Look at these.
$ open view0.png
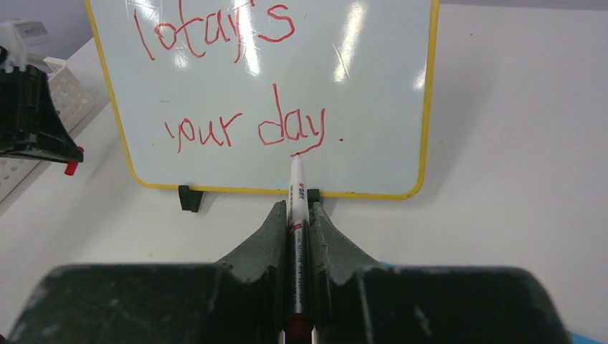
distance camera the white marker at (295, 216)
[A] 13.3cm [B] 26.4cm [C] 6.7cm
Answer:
[A]
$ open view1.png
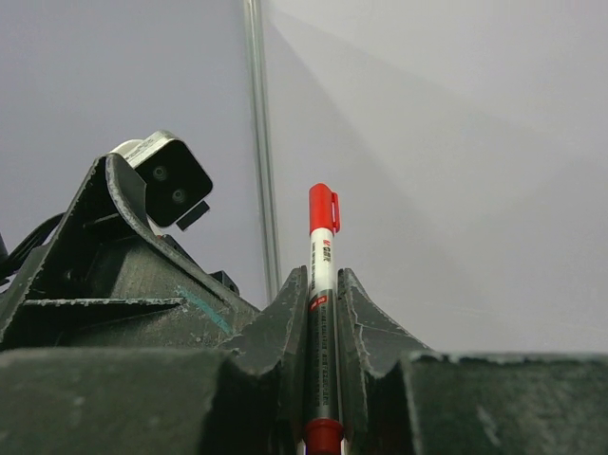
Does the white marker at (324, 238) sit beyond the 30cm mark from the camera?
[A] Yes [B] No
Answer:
[B]
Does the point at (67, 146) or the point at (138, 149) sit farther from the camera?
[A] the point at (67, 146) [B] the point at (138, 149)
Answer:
[A]
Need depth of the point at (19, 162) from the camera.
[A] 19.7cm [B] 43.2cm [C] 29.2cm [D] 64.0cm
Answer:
[D]
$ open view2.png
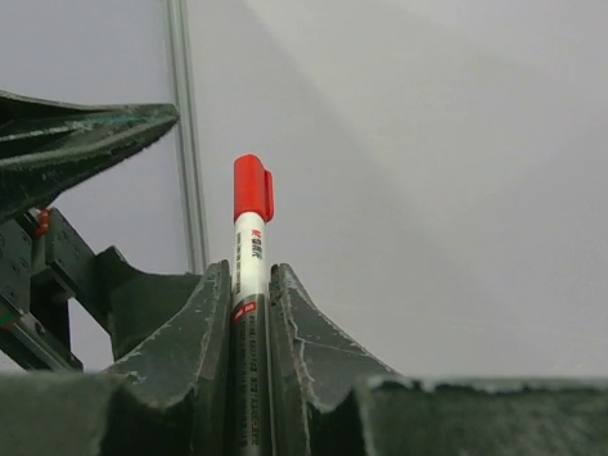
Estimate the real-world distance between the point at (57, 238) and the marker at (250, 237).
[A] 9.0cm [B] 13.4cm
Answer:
[B]
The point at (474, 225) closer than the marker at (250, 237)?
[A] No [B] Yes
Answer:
[A]
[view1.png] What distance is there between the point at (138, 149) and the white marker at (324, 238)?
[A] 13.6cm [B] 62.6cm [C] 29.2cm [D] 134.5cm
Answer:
[A]
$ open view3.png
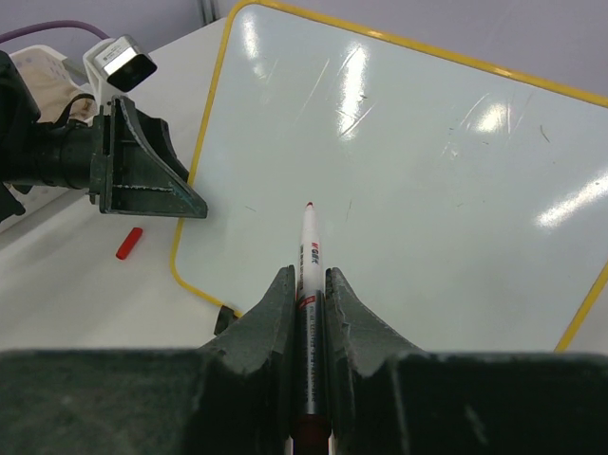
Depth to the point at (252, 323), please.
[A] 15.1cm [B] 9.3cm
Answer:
[B]
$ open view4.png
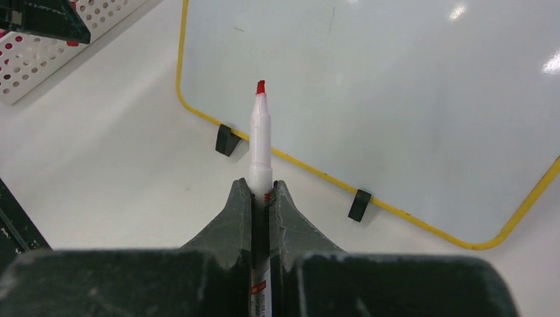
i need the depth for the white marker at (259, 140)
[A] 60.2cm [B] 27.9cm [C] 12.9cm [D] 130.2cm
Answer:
[C]
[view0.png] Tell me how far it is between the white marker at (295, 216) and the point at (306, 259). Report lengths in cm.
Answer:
2.7cm
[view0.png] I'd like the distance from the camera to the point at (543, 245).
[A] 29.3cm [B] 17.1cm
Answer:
[A]
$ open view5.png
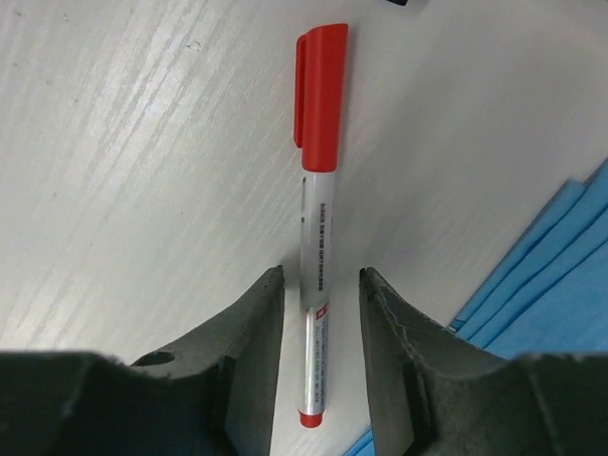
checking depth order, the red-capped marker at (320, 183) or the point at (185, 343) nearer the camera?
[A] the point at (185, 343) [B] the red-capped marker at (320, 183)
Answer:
[A]
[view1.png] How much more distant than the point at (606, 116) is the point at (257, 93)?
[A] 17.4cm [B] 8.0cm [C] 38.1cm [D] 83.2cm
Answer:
[C]
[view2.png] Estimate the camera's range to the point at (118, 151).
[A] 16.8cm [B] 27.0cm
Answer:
[A]
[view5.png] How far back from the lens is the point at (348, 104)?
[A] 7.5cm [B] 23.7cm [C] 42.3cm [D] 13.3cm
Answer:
[D]
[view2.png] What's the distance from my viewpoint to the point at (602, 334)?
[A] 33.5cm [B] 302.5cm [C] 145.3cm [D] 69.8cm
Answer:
[D]
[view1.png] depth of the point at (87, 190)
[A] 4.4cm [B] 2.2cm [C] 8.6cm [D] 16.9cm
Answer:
[D]
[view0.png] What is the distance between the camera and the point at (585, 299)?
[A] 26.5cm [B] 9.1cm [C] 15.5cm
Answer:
[A]
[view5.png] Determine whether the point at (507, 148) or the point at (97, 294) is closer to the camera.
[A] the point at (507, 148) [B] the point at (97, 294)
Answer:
[A]
